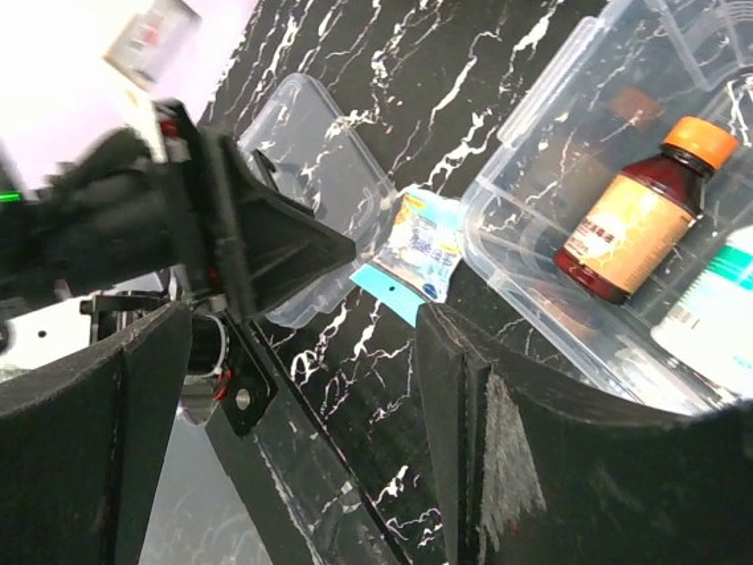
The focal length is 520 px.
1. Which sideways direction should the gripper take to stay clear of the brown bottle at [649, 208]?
left
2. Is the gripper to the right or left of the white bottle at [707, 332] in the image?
left
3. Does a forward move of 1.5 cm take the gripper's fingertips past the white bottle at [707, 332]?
nope
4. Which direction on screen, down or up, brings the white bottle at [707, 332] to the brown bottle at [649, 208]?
up
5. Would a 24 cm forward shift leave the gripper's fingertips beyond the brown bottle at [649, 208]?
yep
